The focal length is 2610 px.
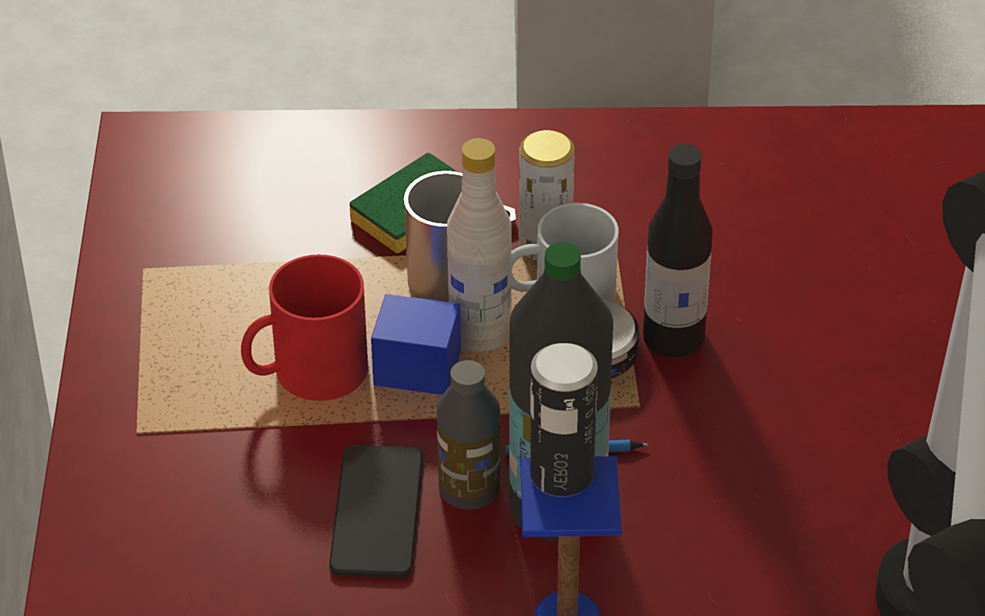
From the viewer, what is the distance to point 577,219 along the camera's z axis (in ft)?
8.34

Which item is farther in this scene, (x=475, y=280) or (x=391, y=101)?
(x=391, y=101)

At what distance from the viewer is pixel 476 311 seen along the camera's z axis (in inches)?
97.06

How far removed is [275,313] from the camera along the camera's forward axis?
7.897 feet

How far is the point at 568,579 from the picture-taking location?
2.22m

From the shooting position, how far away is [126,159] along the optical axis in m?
2.71

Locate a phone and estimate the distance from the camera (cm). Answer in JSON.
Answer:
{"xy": [376, 511], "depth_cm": 235.0}

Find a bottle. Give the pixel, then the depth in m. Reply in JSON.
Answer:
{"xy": [678, 261], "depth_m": 2.412}

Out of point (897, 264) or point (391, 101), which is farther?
point (391, 101)

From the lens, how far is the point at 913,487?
215.2 cm

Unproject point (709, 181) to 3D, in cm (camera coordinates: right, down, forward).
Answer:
(22.3, -13.0, 268.2)

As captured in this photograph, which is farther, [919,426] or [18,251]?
[18,251]

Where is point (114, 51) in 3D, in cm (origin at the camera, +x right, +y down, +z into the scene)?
(-60.5, -41.0, 417.0)

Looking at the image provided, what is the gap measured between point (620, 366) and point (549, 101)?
1.58 m

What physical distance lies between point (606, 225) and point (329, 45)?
172.5 cm

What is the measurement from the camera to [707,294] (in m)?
2.47

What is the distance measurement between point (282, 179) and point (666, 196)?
0.48 metres

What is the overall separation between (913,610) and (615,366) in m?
0.39

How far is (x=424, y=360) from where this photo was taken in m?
2.43
